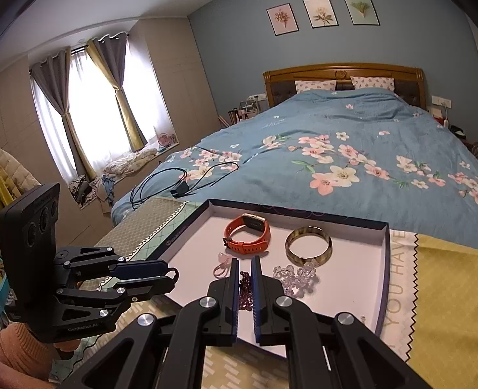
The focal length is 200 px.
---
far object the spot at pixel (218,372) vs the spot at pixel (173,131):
spot at pixel (173,131)
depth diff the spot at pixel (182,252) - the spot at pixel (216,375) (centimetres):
17
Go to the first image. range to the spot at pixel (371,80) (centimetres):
131
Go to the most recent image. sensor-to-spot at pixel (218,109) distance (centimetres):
285
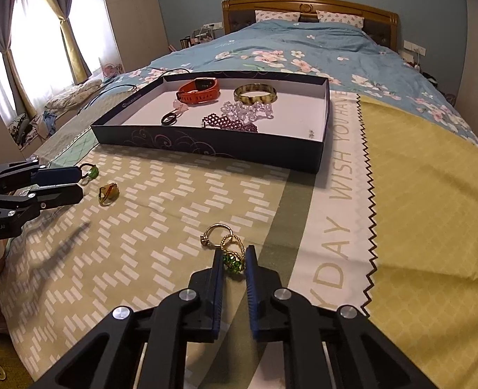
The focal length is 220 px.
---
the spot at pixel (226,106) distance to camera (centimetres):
26
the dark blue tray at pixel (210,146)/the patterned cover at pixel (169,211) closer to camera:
patterned cover
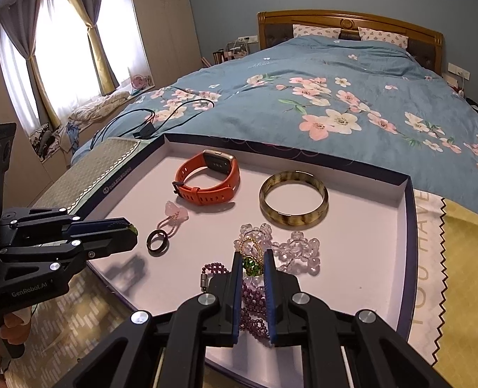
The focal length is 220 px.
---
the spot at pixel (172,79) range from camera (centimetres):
226
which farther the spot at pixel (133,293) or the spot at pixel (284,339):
spot at pixel (133,293)
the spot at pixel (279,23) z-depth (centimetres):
162
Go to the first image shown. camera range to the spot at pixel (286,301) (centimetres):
8
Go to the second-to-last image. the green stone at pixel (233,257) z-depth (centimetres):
13
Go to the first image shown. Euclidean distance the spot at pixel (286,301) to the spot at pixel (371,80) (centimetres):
205
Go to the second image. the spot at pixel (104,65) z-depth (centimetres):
194
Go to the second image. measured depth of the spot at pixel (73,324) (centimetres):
10
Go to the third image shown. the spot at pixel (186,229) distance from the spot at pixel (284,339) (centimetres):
14
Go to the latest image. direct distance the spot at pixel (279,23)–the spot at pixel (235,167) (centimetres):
222
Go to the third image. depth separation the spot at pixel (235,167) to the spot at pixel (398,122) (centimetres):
25
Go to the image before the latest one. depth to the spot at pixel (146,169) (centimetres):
21
